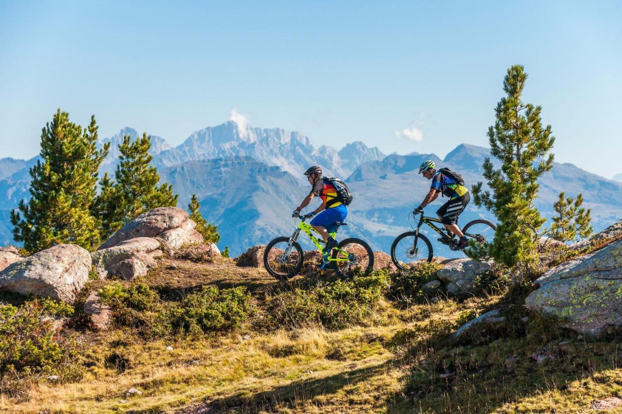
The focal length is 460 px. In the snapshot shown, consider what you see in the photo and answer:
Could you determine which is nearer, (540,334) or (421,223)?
(540,334)

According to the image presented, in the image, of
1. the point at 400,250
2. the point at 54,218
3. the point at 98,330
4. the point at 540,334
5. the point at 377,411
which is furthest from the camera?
the point at 54,218

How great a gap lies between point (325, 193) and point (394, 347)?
5.74 meters

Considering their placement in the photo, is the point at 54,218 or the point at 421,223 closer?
the point at 421,223

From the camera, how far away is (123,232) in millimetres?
21594

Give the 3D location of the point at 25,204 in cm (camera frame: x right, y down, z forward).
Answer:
(-2168, -18, 3484)

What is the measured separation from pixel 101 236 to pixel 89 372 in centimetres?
2673

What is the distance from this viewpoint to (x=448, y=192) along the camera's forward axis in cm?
1455

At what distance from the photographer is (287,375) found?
9.90 metres

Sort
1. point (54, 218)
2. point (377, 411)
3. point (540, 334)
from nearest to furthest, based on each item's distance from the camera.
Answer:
point (377, 411) < point (540, 334) < point (54, 218)

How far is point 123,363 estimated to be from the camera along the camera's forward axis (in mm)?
11664

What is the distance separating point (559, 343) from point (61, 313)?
41.0ft

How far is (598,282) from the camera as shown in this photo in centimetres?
870

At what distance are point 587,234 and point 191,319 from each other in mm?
22195

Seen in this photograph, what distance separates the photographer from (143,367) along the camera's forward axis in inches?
443

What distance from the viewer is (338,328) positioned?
12.9 meters

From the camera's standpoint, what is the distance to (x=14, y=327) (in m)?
11.3

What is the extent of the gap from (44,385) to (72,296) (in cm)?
391

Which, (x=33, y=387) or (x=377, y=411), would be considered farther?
(x=33, y=387)

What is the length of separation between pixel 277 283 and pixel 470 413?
9605 millimetres

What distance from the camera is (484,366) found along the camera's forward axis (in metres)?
8.34

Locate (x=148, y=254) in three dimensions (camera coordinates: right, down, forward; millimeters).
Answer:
(-6414, 1866, 18156)

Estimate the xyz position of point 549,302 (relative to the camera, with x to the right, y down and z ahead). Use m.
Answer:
(4.72, 1.88, 9.06)
